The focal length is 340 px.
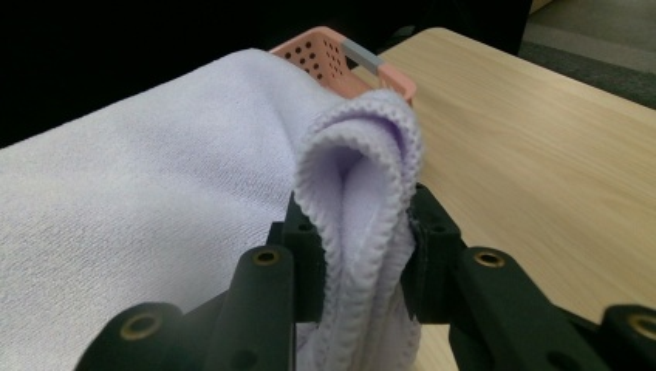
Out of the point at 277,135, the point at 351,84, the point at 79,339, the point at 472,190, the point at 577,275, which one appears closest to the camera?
the point at 79,339

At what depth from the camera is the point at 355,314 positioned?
8.1 centimetres

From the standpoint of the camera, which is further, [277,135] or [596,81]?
[596,81]

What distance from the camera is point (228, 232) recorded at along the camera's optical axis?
5.77 inches

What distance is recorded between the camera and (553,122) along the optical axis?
1.074 ft

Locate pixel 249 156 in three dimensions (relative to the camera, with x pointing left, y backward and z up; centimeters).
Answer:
(3.8, -16.7, 1.4)

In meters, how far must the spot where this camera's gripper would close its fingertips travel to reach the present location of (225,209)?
0.072

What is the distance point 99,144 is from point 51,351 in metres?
0.099

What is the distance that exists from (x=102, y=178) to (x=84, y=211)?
0.024 m

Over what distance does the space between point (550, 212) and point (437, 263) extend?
9.77 inches

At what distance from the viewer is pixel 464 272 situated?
0.225 feet

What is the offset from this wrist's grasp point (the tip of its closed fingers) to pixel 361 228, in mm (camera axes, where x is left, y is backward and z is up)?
(1, 29, -4)

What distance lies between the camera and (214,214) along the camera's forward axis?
155 mm

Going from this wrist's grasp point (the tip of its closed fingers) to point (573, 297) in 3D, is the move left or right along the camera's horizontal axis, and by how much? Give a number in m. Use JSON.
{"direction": "right", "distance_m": 0.159}

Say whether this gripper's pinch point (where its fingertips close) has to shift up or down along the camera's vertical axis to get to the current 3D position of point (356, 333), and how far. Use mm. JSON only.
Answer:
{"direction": "down", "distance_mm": 30}

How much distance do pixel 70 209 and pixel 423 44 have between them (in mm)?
476

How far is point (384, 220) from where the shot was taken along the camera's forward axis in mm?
80

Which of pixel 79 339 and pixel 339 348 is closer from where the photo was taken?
pixel 339 348

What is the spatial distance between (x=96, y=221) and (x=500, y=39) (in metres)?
1.374

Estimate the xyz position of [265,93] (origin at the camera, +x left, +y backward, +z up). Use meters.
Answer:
(0.034, -0.184, 0.050)

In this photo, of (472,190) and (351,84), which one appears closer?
(472,190)

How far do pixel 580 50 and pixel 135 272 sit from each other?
1737mm

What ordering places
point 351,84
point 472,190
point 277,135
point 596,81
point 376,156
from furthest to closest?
1. point 596,81
2. point 351,84
3. point 472,190
4. point 277,135
5. point 376,156

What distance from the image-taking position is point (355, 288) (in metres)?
0.079

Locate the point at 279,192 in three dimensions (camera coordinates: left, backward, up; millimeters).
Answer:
(22, -152, -3)

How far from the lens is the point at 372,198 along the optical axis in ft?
0.277

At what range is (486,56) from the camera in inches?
16.79
